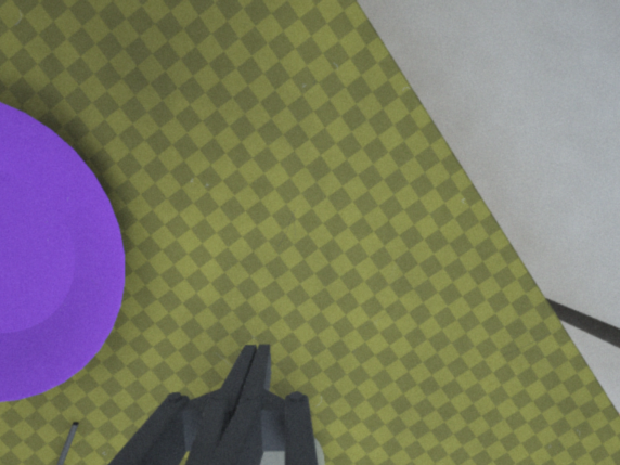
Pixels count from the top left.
<question>In gripper coordinates, how is the plate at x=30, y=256 offset from the fingertips? [cm]</question>
<answer>Left 16.6 cm / up 3.5 cm / forward 8.3 cm.</answer>
<question>Using the camera on my hand, how far up or down is the spot at x=194, y=197 from where I point? [cm]</question>
<answer>Up 7.4 cm.</answer>
<question>in gripper frame, up/down to the spot at x=327, y=456? [cm]</question>
<answer>Down 12.2 cm.</answer>
